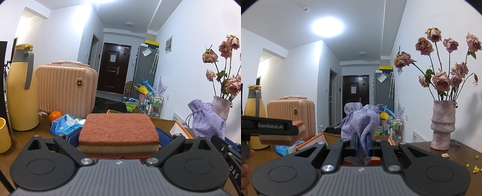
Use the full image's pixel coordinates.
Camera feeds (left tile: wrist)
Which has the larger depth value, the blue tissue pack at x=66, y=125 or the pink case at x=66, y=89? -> Looking at the blue tissue pack at x=66, y=125 and the pink case at x=66, y=89, the one further back is the pink case.
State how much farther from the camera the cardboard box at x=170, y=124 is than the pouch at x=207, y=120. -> From the camera, the cardboard box at x=170, y=124 is more distant than the pouch at x=207, y=120 by 34.1 cm.
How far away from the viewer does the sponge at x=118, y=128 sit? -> From the viewpoint of this photo, the sponge at x=118, y=128 is 13.2 cm away.
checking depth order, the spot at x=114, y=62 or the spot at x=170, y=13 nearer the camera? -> Between the spot at x=114, y=62 and the spot at x=170, y=13, the one more in the foreground is the spot at x=170, y=13.
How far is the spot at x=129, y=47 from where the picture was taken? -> The range from the camera to the spot at x=129, y=47 is 435.7 cm.
